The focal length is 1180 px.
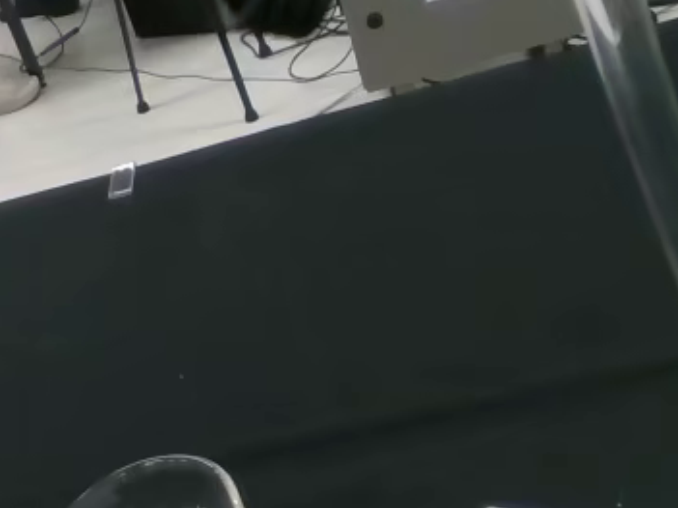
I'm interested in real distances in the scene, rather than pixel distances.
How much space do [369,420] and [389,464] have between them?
0.107 ft

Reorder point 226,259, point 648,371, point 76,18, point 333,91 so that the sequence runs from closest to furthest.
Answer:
point 648,371
point 226,259
point 333,91
point 76,18

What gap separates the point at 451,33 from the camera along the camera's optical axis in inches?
90.33

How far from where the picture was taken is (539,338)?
582mm

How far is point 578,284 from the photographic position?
2.004 ft

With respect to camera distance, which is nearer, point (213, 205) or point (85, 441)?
point (85, 441)

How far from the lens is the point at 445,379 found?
1.884 ft

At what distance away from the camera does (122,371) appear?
643mm

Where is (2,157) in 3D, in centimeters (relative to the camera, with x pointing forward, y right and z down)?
(277.5, -80.6, -23.3)

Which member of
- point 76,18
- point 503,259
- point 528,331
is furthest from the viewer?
point 76,18

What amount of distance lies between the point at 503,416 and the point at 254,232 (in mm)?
244

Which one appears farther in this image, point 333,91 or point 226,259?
point 333,91

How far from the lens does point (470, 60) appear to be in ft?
7.631

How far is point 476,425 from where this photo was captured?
543 millimetres

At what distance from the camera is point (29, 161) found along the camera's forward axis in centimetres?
271.9

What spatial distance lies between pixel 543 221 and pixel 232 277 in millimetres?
181

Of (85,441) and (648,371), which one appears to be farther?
(85,441)

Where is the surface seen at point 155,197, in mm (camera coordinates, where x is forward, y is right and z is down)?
(806, -126, -39)

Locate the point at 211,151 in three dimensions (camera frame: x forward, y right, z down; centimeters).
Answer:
(84.3, -9.1, -7.4)

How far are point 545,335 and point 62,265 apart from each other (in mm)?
331

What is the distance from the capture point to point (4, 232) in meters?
0.818

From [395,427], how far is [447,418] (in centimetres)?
2.4
